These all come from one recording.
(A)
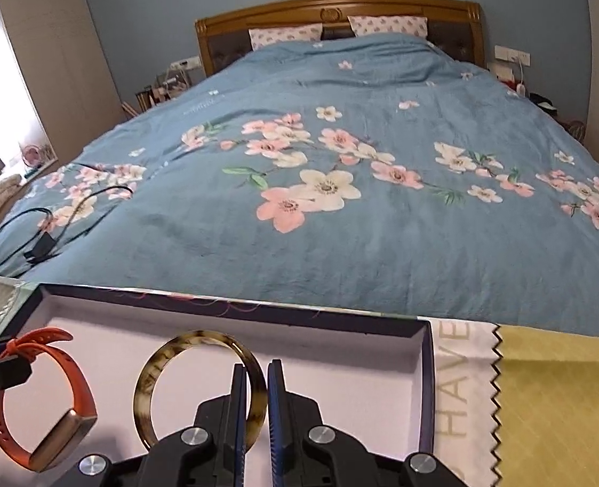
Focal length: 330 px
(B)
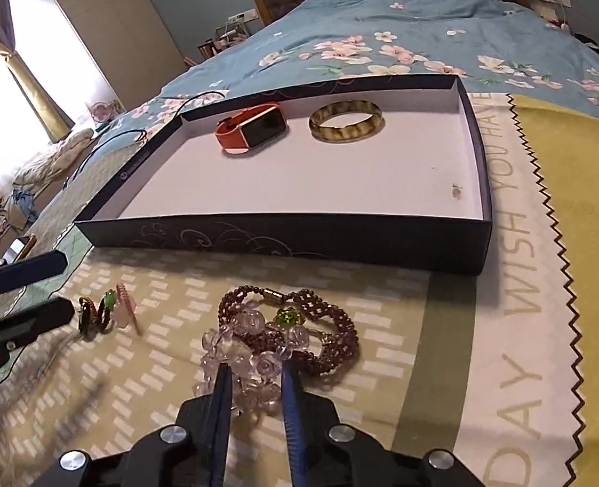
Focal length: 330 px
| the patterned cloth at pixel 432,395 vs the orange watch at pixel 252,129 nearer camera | patterned cloth |
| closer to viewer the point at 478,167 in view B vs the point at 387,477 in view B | point at 387,477 in view B |
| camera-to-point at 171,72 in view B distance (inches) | 97.4 |
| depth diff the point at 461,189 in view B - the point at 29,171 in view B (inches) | -56.6 |
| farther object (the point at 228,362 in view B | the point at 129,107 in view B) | point at 129,107 in view B |
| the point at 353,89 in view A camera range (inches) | 37.5 |
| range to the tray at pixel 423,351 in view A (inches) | 6.0 |
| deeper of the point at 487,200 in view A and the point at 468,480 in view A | point at 487,200 in view A |
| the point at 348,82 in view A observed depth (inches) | 41.9 |
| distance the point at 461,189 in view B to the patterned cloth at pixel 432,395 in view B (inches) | 4.8 |
